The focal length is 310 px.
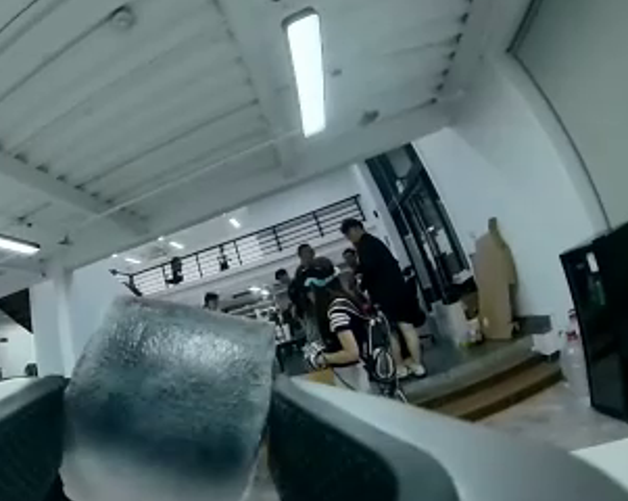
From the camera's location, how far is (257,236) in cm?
654.5

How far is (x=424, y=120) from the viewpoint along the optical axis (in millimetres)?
3775

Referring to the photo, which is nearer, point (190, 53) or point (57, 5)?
point (57, 5)

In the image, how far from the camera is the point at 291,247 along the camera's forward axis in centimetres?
648.2

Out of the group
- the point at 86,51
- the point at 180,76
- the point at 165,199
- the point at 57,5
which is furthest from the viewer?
the point at 165,199

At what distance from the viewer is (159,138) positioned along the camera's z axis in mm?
2283

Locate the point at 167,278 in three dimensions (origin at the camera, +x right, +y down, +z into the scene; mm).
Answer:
(-2754, 592, 5660)

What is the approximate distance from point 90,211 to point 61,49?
179.7cm

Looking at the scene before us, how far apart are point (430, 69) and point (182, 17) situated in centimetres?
251.8

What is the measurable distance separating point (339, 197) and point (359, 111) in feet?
12.03

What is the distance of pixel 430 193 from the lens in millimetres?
5921

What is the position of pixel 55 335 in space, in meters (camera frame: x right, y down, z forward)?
(-3.562, 1.361, 3.420)

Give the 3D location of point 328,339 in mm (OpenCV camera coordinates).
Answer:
(108, 557, 2084)

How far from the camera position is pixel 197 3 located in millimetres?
1349

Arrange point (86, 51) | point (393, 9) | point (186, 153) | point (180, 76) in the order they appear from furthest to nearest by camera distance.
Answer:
point (186, 153) > point (393, 9) > point (180, 76) > point (86, 51)

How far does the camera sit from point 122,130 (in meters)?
1.97

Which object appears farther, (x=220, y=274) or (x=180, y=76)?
(x=220, y=274)

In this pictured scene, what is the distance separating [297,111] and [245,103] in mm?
550

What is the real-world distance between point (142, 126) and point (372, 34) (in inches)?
75.13

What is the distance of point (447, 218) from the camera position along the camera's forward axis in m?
5.75

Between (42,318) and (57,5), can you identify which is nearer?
(57,5)

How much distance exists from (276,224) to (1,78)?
18.709 ft

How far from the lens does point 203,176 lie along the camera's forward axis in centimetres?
326.7
